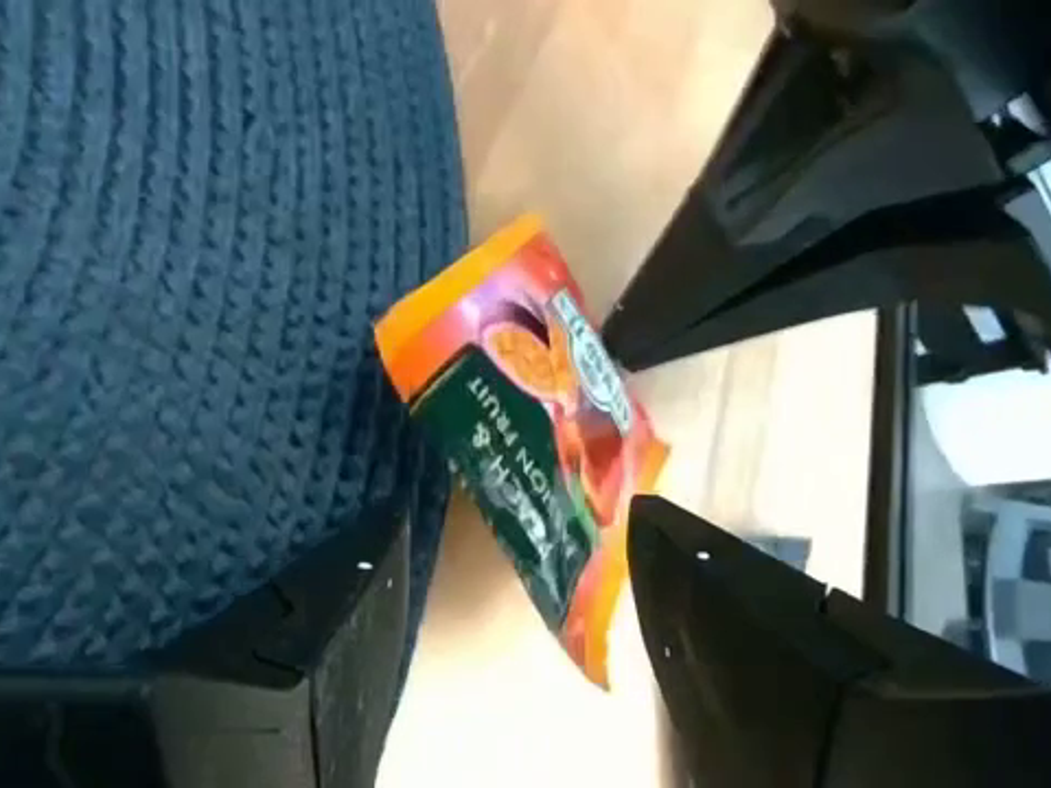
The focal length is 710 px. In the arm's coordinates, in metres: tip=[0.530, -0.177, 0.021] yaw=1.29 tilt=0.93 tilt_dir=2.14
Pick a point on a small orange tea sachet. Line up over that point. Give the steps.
Small orange tea sachet: pixel (506, 381)
Going straight down, the gripper lands at: (499, 525)
Offset right in the picture: about -0.005 m
Offset up in the picture: about 0.020 m
Picture right, in the arm's axes = (cos(yaw), sin(yaw)) = (cos(1.29), sin(1.29)) = (0.277, 0.961)
Picture up, in the arm's axes = (-sin(yaw), cos(yaw)) = (-0.961, 0.277)
Move = offset right * picture right + offset up * picture up = -0.005 * (0.277, 0.961) + 0.020 * (-0.961, 0.277) = (-0.021, 0.001) m
Target = tip + move = (0.530, -0.177) + (-0.021, 0.001) = (0.509, -0.176) m
Distance to move = sqrt((-0.021)^2 + 0.001^2) = 0.021 m
Lined up already (within 0.02 m)? 0.021 >= 0.02, so no
